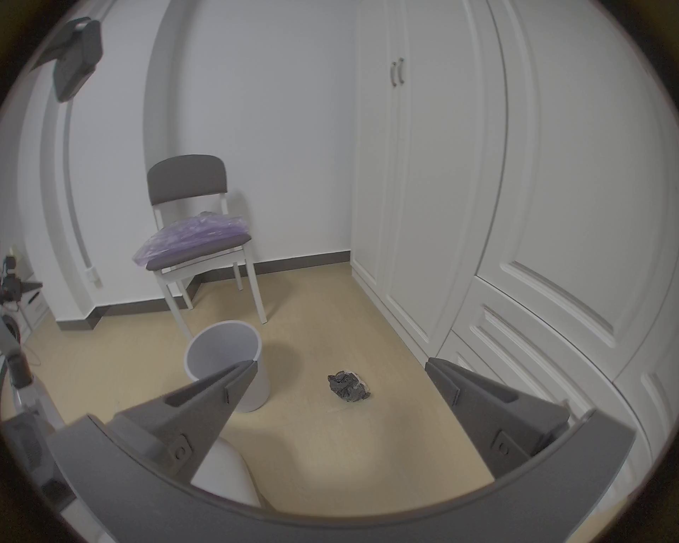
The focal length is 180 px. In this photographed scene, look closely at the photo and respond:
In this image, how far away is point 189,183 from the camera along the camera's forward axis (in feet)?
2.148

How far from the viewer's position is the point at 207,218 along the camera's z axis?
563 millimetres

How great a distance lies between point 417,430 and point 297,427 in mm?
371

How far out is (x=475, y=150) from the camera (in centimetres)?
31.5

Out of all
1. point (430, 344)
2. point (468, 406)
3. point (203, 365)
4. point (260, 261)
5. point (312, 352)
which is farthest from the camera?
point (260, 261)

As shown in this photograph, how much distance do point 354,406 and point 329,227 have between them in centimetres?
107.1

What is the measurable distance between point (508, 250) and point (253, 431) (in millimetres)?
828

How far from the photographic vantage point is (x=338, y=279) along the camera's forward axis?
1213 millimetres

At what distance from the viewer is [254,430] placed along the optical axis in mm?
417

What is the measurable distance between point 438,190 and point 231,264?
1.245 m

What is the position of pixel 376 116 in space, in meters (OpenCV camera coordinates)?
(0.158, -0.662, 0.629)

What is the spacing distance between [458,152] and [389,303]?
634 millimetres

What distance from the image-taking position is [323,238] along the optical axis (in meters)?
1.296

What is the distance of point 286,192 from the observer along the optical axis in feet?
3.489

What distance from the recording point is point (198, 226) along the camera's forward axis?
538 mm

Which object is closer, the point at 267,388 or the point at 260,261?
the point at 267,388

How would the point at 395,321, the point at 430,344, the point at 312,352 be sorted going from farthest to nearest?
the point at 395,321 → the point at 312,352 → the point at 430,344

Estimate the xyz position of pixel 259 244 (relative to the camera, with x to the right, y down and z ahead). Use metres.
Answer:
(-0.536, -0.181, 1.157)

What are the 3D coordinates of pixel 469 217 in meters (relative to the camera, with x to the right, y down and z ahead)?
(0.317, -0.132, 0.380)

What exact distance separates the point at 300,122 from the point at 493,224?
1.121 meters

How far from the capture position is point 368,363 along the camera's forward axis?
0.668 metres

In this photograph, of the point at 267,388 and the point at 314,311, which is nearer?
the point at 267,388

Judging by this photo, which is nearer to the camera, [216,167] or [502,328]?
[502,328]
